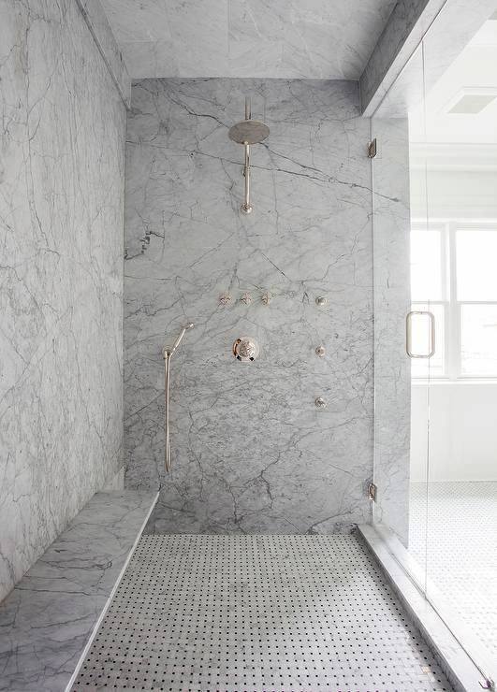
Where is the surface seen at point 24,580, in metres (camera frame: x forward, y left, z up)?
(1.46, 0.68, -0.71)

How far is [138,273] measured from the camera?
2.70 m

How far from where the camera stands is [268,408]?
8.95ft

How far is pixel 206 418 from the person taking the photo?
2.72 meters

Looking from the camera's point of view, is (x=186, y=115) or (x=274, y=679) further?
(x=186, y=115)

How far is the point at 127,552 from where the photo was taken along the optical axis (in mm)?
1669

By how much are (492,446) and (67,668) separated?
139 cm

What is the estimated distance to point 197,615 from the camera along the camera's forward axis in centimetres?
188

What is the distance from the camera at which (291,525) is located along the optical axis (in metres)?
2.75

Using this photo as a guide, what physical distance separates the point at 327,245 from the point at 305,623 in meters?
1.87

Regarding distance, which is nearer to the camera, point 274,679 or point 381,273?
point 274,679

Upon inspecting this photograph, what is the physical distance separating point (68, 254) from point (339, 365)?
5.19 ft

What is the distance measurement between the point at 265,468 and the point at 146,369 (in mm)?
878

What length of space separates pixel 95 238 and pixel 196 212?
74 cm

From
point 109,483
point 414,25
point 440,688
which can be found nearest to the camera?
point 440,688

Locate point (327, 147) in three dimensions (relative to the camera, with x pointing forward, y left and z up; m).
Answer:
(2.72, -0.45, 1.13)

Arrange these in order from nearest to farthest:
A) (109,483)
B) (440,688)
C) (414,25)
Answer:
1. (440,688)
2. (414,25)
3. (109,483)

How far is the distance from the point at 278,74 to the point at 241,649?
2774mm

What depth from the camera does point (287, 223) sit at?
2713 millimetres

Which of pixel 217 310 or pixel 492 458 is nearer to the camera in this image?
pixel 492 458

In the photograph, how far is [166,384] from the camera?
265 cm

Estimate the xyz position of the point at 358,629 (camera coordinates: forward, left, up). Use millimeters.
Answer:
(1793, -414, -1064)

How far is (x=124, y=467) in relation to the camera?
8.98 feet
